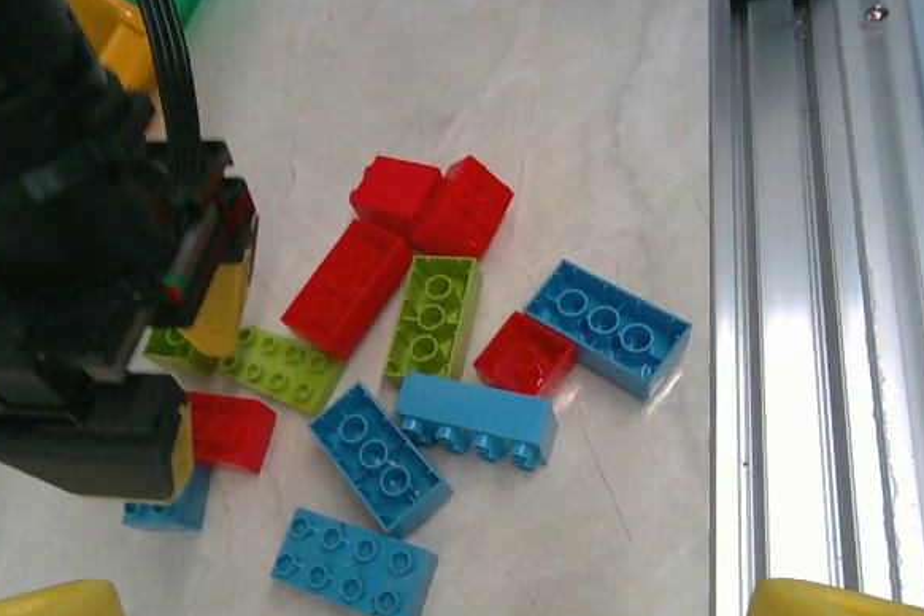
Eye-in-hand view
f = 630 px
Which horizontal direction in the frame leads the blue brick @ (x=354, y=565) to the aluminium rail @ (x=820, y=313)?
right

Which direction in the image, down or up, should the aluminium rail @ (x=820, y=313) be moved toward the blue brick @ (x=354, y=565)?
down

